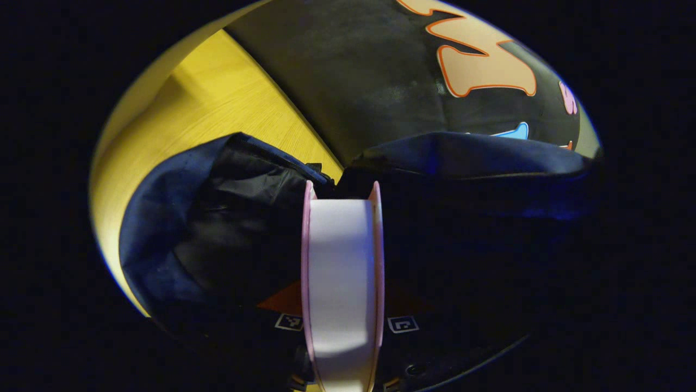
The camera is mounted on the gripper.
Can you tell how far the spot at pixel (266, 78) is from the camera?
About 23.6 centimetres.
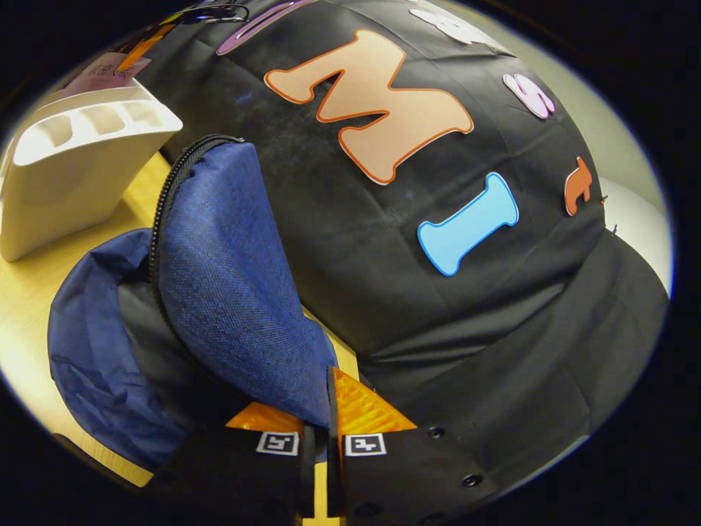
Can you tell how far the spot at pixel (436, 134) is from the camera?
About 41.7 centimetres.
